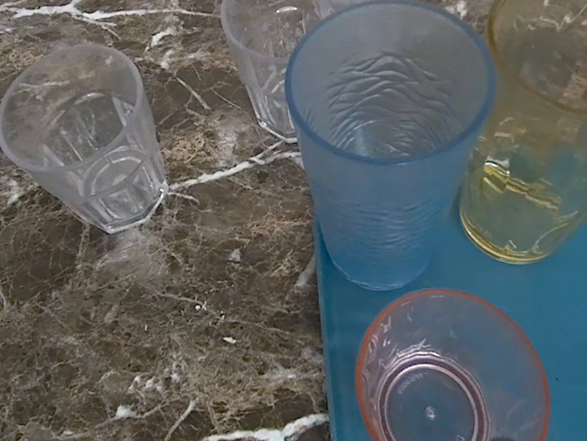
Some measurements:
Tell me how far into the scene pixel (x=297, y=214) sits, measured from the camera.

0.354 metres.

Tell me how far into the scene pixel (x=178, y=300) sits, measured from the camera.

0.335 metres.

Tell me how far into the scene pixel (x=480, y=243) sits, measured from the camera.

0.322 metres.

